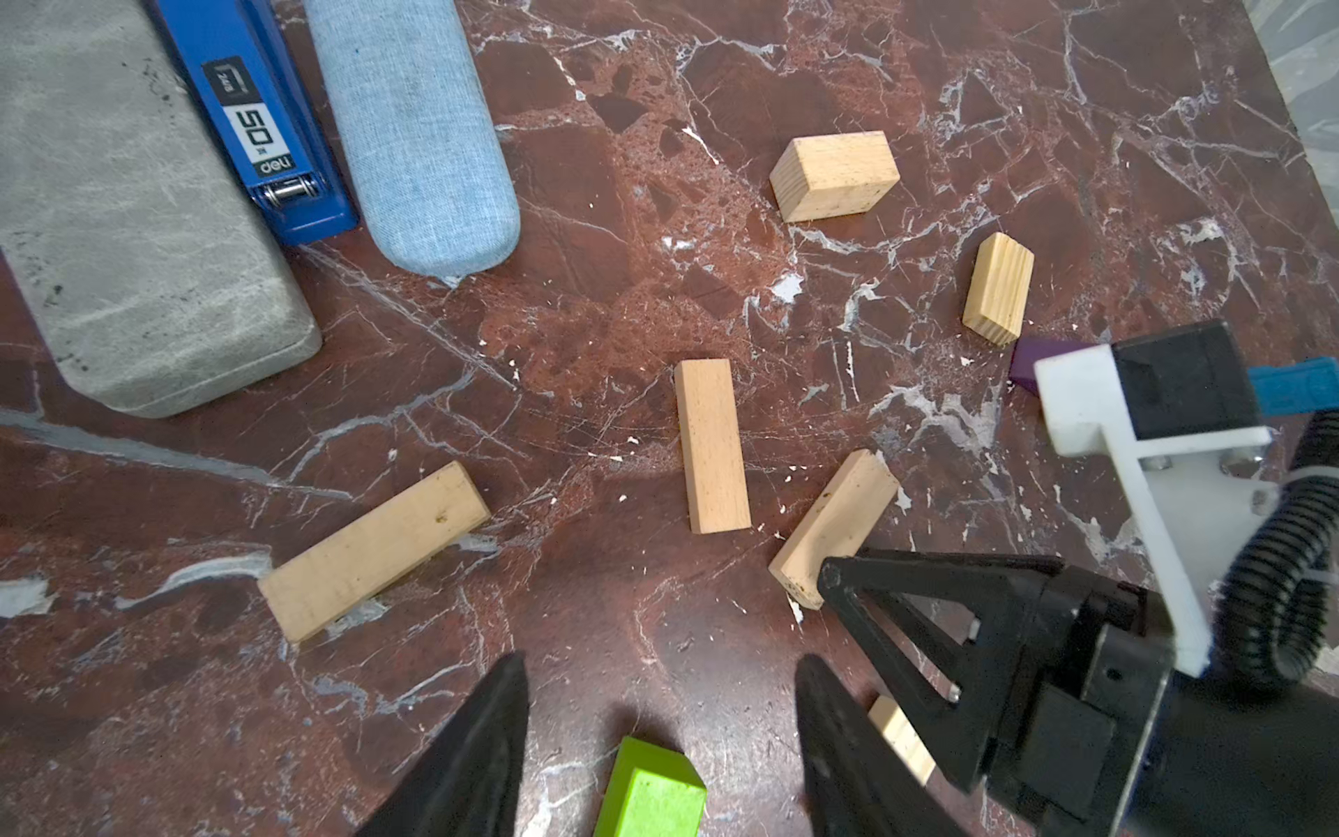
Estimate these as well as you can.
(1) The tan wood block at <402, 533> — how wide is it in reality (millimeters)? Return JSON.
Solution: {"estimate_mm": 26}
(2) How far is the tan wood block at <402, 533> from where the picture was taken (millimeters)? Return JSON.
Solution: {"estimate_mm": 180}
